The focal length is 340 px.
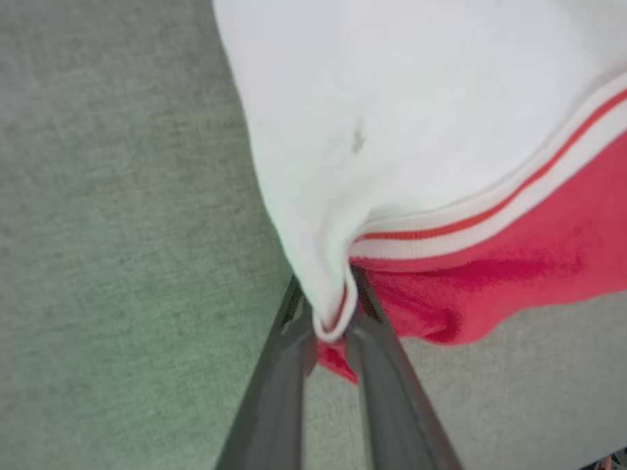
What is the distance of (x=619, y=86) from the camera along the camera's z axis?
91 millimetres

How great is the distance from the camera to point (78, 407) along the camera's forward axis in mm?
95

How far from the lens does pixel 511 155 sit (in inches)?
3.51

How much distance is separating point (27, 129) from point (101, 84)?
0.020 meters

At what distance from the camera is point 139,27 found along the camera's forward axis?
0.239 feet

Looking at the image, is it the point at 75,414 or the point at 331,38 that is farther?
the point at 75,414

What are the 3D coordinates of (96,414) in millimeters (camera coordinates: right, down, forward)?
(-60, 50, 96)

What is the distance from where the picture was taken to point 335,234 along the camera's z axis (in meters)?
0.082

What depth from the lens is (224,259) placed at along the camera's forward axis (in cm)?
8.8

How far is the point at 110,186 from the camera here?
0.081m

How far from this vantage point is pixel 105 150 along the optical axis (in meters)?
0.079

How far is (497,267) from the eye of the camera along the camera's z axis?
0.326ft

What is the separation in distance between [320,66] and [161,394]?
0.315 ft

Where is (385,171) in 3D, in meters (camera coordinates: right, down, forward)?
(0.018, -0.016, 0.084)

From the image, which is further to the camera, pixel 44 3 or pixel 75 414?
pixel 75 414

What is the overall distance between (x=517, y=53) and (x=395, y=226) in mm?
55

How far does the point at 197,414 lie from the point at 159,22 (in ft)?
0.336

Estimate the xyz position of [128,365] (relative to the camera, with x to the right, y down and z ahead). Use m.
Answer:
(-0.049, 0.035, 0.093)

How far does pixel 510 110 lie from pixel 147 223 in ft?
0.322

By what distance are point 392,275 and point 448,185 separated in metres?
0.030
